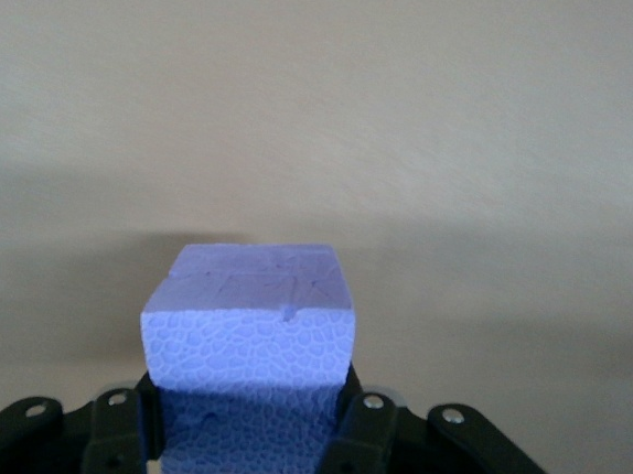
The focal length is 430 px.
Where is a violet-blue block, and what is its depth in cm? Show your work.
Pixel: (249, 324)
Opposite edges: (147, 359), (350, 359)
Apparent span = 350 - 147 = 203 px
Actual span ≈ 5.7 cm
Distance = focal length · actual span / apparent span = 430 · 5.7 / 203 = 12.1 cm
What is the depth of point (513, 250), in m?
0.267
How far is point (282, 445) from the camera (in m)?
0.128
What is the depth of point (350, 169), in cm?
24.4
